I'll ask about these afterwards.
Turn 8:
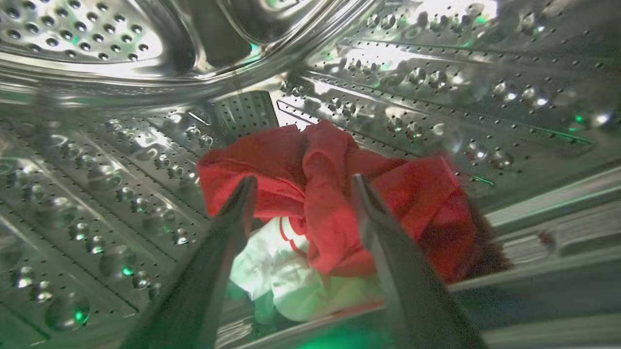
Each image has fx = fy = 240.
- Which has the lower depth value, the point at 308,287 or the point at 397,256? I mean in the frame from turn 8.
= point at 397,256
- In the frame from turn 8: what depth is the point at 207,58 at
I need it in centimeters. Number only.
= 30.2
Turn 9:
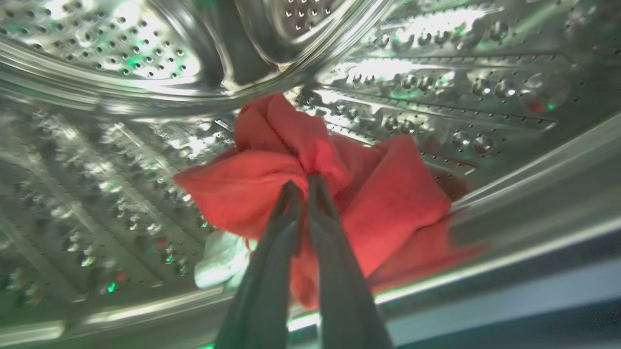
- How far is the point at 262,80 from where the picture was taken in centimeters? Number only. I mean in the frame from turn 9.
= 35.9
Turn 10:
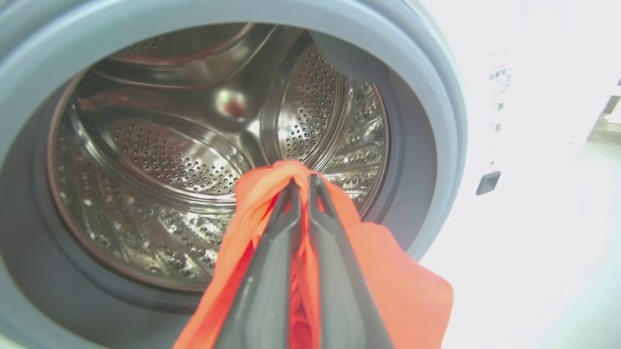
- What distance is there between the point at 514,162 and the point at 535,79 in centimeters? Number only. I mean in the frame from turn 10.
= 7.2
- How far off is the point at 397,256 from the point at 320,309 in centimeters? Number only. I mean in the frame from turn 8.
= 9.3
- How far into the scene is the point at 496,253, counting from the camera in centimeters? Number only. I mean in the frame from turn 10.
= 26.8
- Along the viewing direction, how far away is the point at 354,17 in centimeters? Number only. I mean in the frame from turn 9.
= 31.1
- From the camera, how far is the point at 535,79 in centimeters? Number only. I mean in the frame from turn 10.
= 15.3
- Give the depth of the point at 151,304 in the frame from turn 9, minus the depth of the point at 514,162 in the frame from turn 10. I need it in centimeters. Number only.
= -6.0
